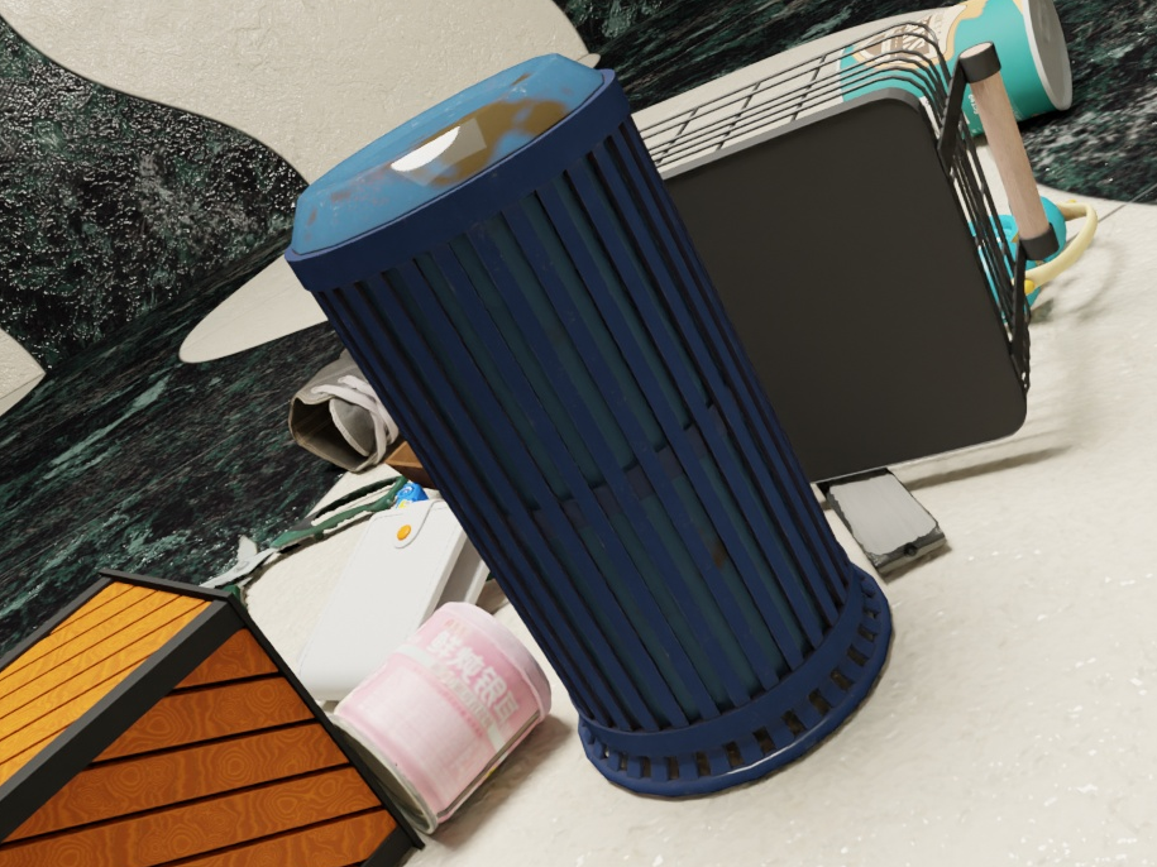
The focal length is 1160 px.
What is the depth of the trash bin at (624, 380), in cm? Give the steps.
Endpoints: (427, 108), (769, 773)
Physical size ≈ 28.1 cm
Size in pixels = √((769 - 427)² + (773 - 108)²) = 748 px
Depth = focal length · physical size / size in pixels = 1160 · 28.1 / 748 = 43.6 cm
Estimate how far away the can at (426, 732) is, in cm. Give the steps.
Endpoints: (376, 776), (519, 640)
Physical size ≈ 8.4 cm
Size in pixels = √((519 - 376)² + (776 - 640)²) = 197 px
Depth = focal length · physical size / size in pixels = 1160 · 8.4 / 197 = 49.5 cm
